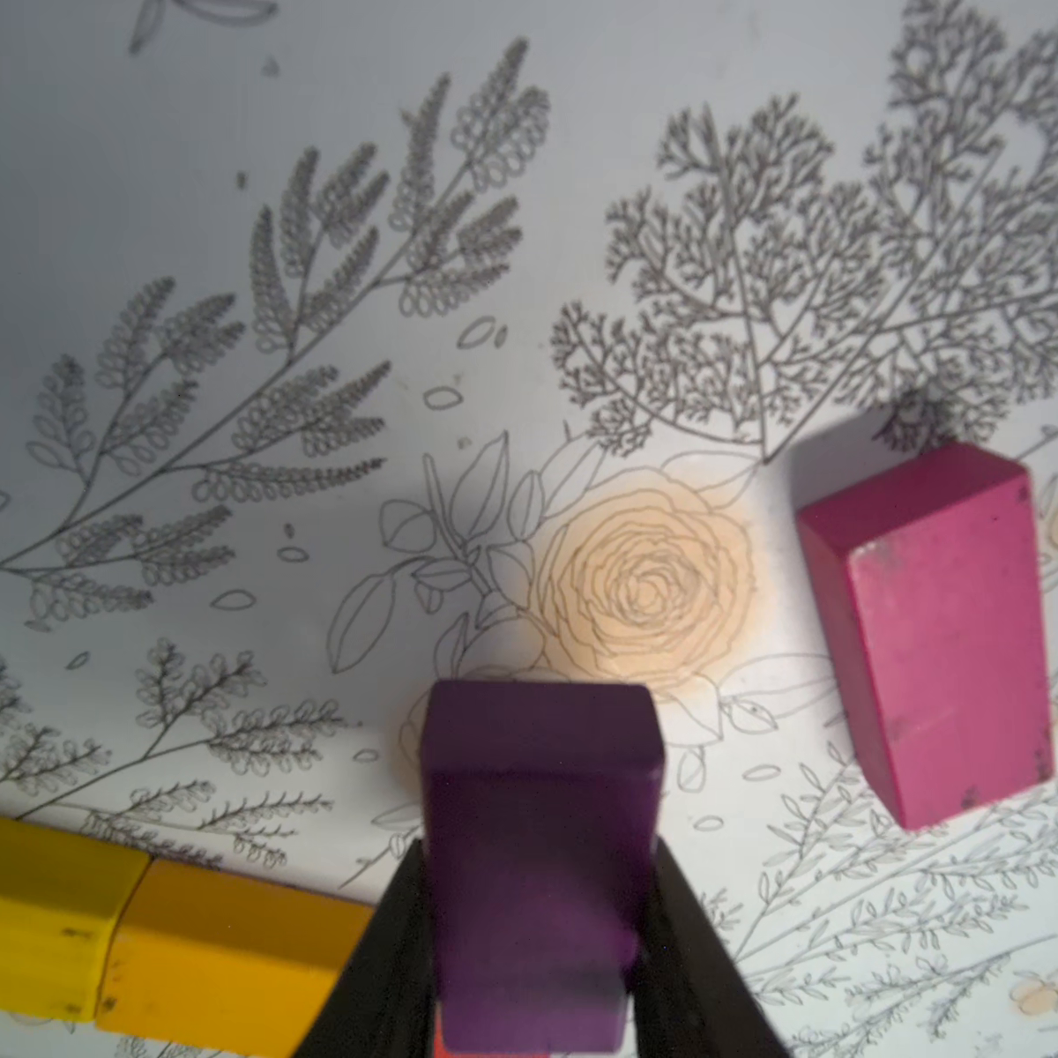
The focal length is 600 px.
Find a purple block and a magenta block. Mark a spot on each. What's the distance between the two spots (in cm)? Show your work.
Purple block: pixel (545, 758), depth ≈ 7.7 cm
Magenta block: pixel (920, 541), depth ≈ 8.6 cm
Offset in the image plane ≈ 6.0 cm
Depth offset = 8.6 - 7.7 = 0.9 cm
Distance = √(offset in the image plane² + depth offset²) = √(6.0² + 0.9²) = 6.1 cm
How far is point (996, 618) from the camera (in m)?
0.092
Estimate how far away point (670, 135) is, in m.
0.078
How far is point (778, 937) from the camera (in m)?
0.140
